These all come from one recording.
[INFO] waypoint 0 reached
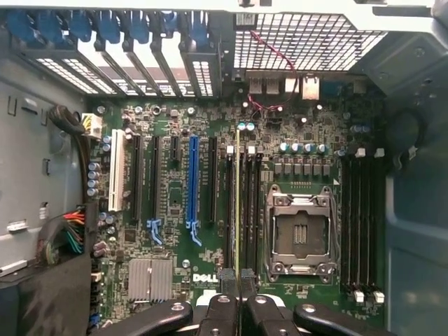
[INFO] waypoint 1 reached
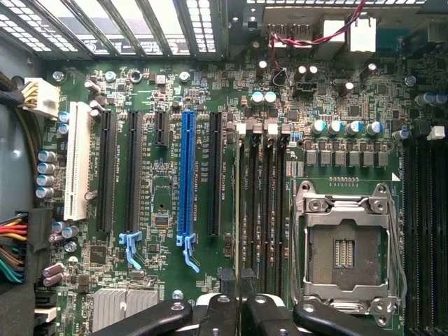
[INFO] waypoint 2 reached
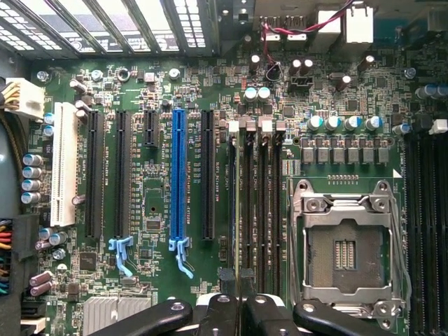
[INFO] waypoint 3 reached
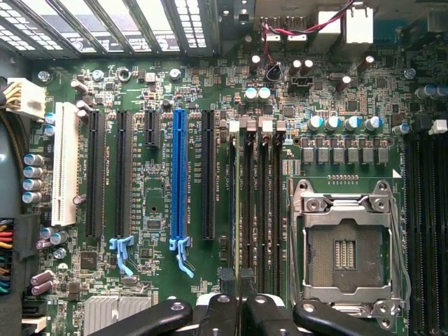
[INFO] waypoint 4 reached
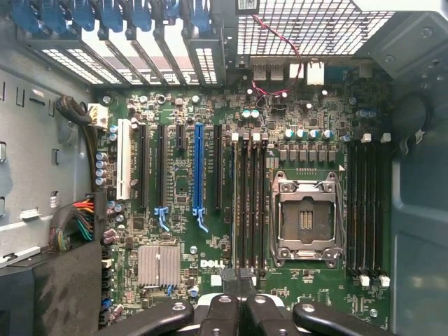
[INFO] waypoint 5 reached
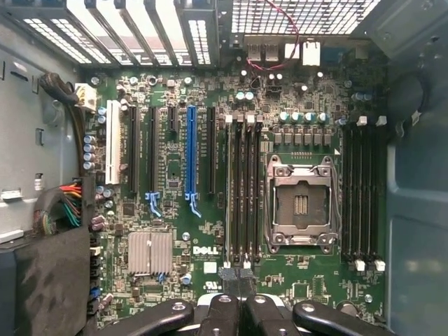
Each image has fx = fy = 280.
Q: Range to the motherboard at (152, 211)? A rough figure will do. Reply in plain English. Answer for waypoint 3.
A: The depth of the motherboard at (152, 211) is 20 cm.
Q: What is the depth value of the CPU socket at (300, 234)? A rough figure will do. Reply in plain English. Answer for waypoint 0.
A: The camera sees the CPU socket at (300, 234) at a depth of 29 cm.
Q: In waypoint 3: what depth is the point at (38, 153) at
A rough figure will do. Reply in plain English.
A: From where the picture was taken, the point at (38, 153) is about 20 cm away.
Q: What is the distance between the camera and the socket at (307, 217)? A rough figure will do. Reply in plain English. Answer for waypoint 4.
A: The depth of the socket at (307, 217) is 30 cm.
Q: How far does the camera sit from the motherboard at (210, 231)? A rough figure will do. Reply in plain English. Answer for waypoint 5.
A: The camera sees the motherboard at (210, 231) at a depth of 29 cm.
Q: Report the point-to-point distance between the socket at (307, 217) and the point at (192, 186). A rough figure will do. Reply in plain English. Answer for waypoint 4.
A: The segment joining the socket at (307, 217) and the point at (192, 186) has a length of 13 cm.
